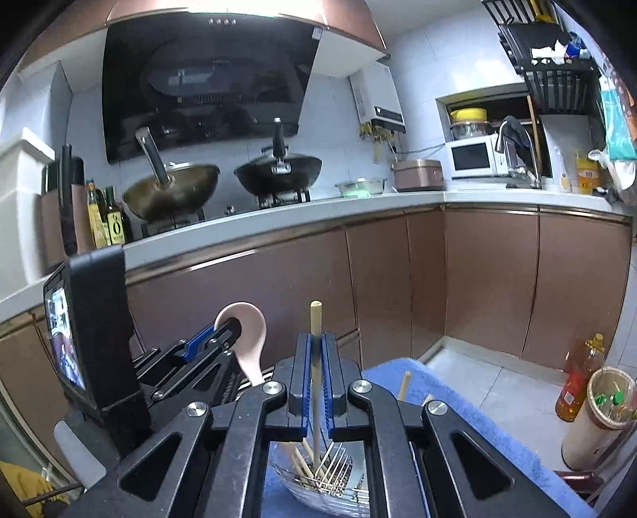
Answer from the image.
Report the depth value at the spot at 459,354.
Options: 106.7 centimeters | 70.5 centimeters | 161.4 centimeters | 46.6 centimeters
106.7 centimeters
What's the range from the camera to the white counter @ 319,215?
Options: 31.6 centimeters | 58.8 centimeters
58.8 centimeters
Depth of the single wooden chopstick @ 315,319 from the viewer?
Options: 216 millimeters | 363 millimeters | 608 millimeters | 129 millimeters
129 millimeters
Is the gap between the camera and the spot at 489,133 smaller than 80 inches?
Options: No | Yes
Yes
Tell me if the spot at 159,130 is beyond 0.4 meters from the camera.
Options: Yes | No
Yes
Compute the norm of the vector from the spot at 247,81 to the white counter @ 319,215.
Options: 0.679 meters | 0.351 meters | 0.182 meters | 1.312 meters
0.679 meters
